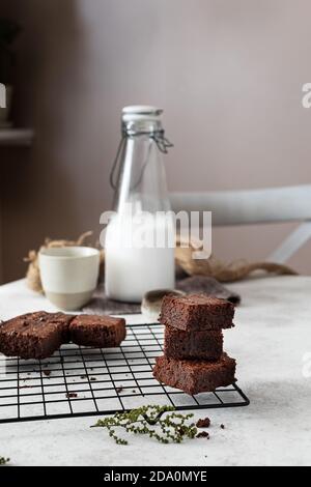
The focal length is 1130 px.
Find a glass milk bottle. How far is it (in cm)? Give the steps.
Location: (140, 211)
Endpoints: (136, 301), (144, 106)
Span in the image = sqrt((144 - 136)**2 + (301 - 106)**2) = 195 px
True span ~ 25.7 cm
Depth = focal length * true span / span in the image = 1130 * 25.7 / 195 = 148.9 cm
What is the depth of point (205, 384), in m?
1.10
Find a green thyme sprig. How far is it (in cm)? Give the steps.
Location: (150, 424)
Endpoints: (93, 425), (195, 426)
Span in the image = sqrt((195 - 93)**2 + (426 - 425)**2) = 102 px
True span ~ 9.5 cm
Depth = focal length * true span / span in the image = 1130 * 9.5 / 102 = 105.2 cm
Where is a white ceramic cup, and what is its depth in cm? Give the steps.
Location: (69, 275)
Endpoints: (65, 310), (73, 247)
Span in the image = sqrt((73 - 65)**2 + (310 - 247)**2) = 64 px
True span ~ 8.1 cm
Depth = focal length * true span / span in the image = 1130 * 8.1 / 64 = 143.0 cm
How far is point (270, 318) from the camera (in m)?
1.41
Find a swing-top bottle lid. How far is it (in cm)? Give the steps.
Location: (141, 113)
Endpoints: (122, 113), (162, 112)
Span in the image = sqrt((162 - 122)**2 + (113 - 112)**2) = 40 px
True span ~ 5.1 cm
Depth = focal length * true span / span in the image = 1130 * 5.1 / 40 = 144.1 cm
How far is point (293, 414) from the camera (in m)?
1.09
